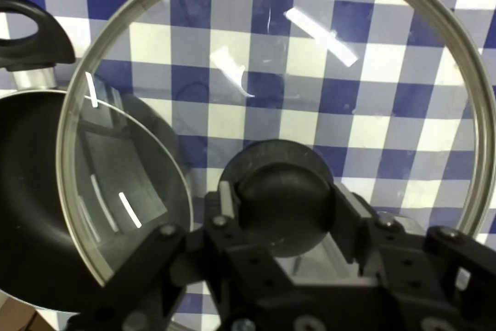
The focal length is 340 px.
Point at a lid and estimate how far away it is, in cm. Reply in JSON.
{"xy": [336, 76], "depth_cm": 38.3}
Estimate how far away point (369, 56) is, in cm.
37.5
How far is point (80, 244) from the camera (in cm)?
21.1
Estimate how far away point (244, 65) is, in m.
0.38
